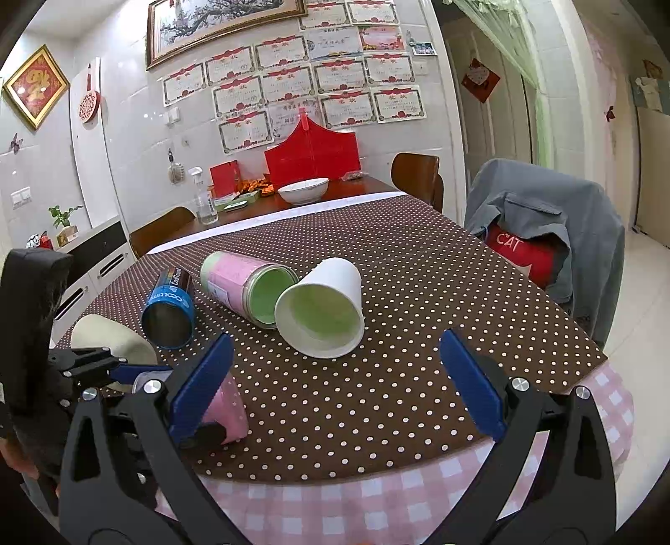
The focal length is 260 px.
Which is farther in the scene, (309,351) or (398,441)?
(309,351)

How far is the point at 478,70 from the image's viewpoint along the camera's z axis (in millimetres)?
1505

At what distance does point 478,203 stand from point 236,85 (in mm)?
1250

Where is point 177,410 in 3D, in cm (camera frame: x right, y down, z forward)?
(-4.9, 4.7, 5.9)

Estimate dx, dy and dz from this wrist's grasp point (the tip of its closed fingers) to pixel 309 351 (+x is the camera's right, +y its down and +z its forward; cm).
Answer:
(-2.5, 4.4, 8.8)

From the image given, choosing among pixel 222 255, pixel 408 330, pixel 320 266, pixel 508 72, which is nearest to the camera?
pixel 408 330

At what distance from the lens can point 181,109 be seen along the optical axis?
1.046 m

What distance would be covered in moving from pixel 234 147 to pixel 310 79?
0.533 m

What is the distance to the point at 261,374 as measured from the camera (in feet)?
0.674

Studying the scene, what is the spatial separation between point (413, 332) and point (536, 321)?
0.122m

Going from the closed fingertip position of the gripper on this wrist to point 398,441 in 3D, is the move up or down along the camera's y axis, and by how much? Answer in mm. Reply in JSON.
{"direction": "down", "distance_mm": 78}

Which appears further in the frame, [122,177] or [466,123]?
[466,123]

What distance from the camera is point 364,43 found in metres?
1.010

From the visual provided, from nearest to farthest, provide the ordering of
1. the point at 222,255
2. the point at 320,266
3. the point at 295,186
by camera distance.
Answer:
the point at 320,266 < the point at 222,255 < the point at 295,186

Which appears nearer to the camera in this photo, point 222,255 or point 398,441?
point 398,441

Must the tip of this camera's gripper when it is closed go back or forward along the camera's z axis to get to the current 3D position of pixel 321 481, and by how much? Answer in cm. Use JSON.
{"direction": "back", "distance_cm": 1.8}

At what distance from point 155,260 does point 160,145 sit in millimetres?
970

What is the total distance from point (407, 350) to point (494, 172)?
2.027 ft

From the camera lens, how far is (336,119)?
1.185 m

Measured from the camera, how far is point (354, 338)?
0.209 m

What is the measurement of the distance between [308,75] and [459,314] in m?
1.327

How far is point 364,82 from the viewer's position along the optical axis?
111.1 cm

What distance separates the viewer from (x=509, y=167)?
52.9cm

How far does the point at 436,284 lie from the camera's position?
280 mm

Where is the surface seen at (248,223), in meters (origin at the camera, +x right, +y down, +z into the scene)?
(-0.239, -0.097, 0.673)

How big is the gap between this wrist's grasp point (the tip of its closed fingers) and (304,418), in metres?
0.086

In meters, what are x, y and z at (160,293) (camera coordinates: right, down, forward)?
(-0.200, 0.039, 0.243)
